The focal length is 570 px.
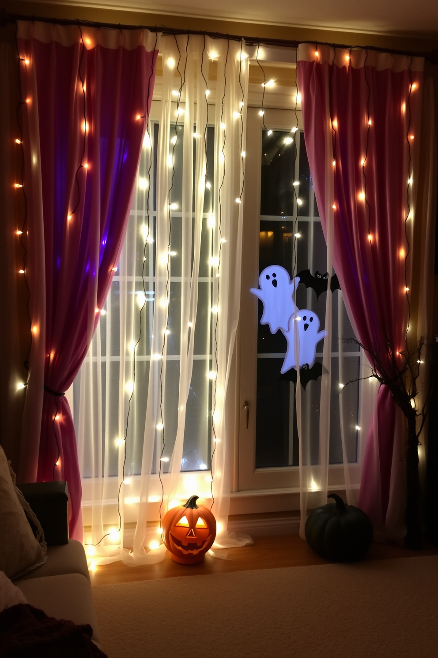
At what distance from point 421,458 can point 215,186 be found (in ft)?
6.63

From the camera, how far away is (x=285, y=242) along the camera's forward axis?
3311 mm

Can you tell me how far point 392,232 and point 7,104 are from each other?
2.14m

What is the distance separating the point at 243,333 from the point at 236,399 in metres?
0.38

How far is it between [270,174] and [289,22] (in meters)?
0.83

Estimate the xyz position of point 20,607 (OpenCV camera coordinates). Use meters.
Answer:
(-0.54, 0.75, 1.53)

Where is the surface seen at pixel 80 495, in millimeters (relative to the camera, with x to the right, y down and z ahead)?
(-696, 838, 2854)

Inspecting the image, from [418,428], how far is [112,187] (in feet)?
7.41

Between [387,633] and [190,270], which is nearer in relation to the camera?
[387,633]

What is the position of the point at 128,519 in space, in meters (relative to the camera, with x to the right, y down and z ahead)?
(-0.50, 1.05, 3.12)

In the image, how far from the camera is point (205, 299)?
3.20 metres

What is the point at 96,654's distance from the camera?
1.47 metres

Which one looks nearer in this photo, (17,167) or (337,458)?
(17,167)

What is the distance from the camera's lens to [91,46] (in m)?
2.84

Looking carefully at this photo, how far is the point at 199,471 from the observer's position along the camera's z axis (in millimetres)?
3246

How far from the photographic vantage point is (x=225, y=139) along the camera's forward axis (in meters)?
3.07

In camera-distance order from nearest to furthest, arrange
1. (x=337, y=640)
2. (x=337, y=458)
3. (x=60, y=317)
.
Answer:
1. (x=337, y=640)
2. (x=60, y=317)
3. (x=337, y=458)

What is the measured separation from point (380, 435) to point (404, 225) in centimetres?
121

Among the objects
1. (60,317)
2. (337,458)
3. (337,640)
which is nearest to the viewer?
(337,640)

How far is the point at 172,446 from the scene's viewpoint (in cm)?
316

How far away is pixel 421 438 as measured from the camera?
11.3 ft

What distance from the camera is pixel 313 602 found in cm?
260

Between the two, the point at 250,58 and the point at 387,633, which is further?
the point at 250,58
